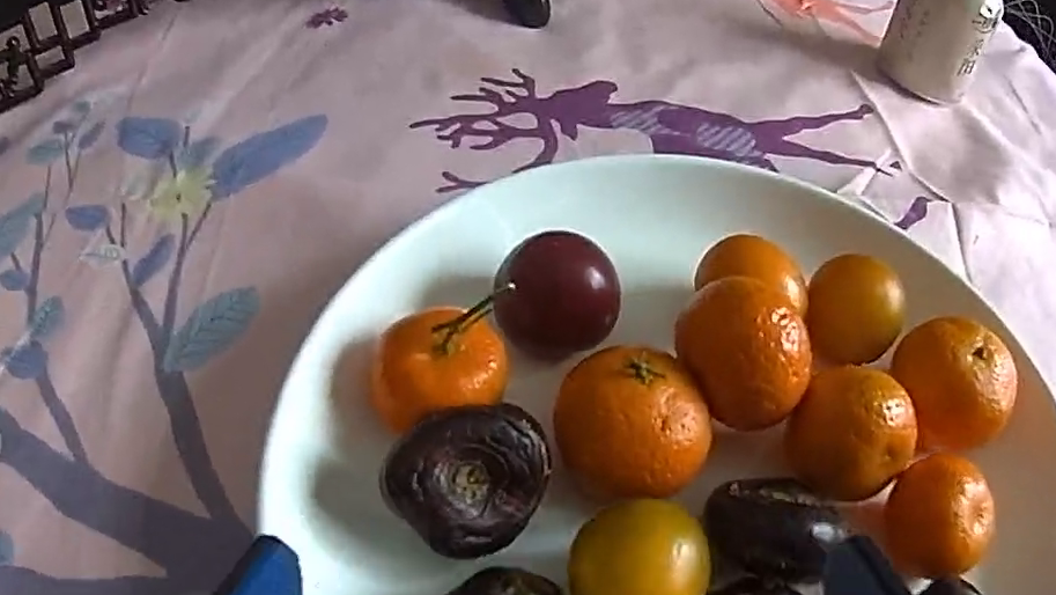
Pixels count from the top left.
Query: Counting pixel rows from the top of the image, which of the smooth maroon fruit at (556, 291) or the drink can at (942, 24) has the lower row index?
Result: The drink can.
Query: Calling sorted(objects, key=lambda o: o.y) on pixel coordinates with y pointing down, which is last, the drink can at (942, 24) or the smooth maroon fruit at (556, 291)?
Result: The smooth maroon fruit.
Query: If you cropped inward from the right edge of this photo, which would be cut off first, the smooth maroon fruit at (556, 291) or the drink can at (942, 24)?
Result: The drink can.
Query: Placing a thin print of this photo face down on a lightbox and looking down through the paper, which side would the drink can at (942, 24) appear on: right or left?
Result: Left.
